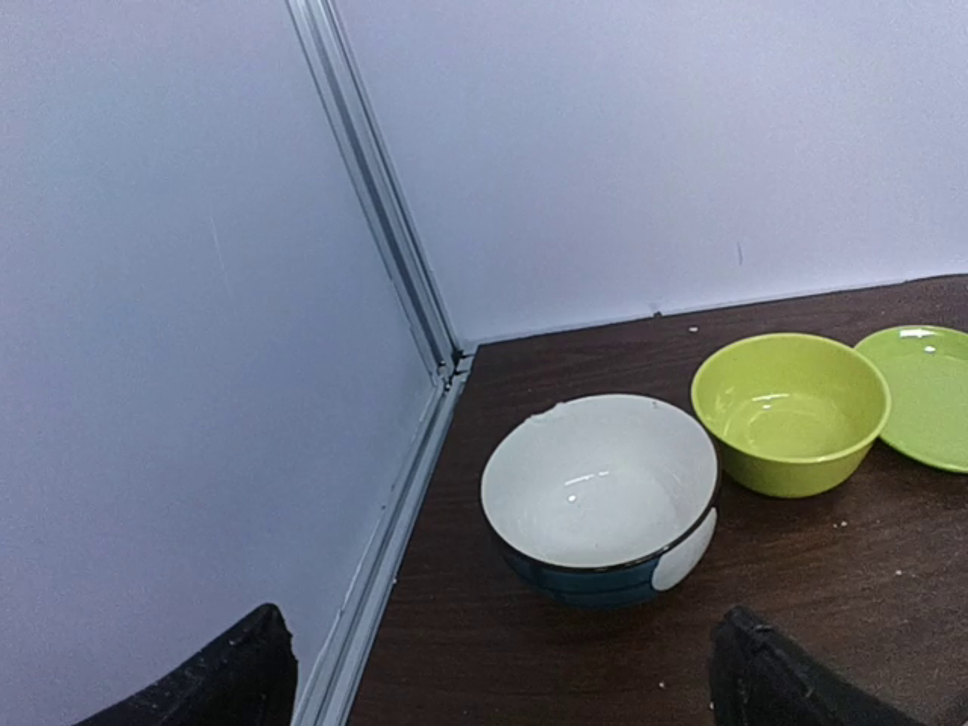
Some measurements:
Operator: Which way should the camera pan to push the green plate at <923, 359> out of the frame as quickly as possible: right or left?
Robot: Left
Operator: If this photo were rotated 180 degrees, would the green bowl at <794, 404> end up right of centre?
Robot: No
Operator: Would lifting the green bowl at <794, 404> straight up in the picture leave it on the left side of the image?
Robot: No
